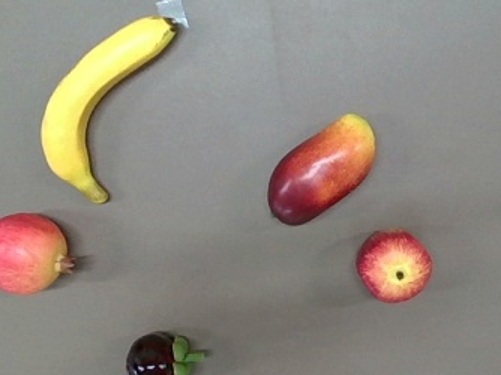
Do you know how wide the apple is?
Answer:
6.8 centimetres.
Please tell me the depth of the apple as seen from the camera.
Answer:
53.6 centimetres.
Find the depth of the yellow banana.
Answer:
54.1 centimetres.
